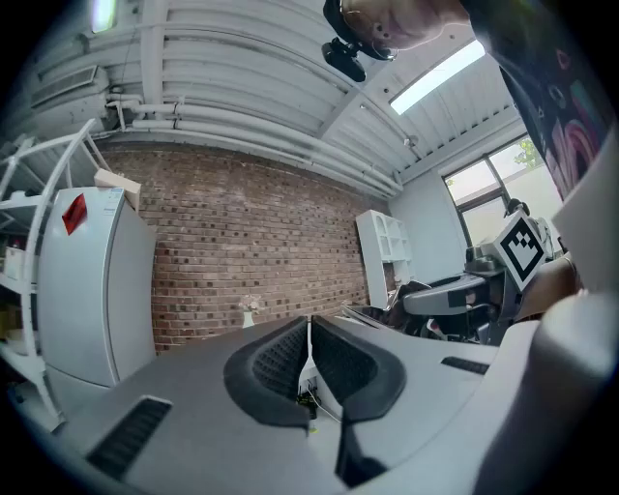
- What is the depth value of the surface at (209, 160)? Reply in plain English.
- Maybe 1.27 m.
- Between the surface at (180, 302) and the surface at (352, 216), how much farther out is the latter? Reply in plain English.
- 1.34 m, approximately.
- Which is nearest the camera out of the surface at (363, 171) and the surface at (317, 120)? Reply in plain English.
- I'd say the surface at (317, 120).
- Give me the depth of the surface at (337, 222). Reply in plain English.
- Roughly 1.96 m from the viewpoint.
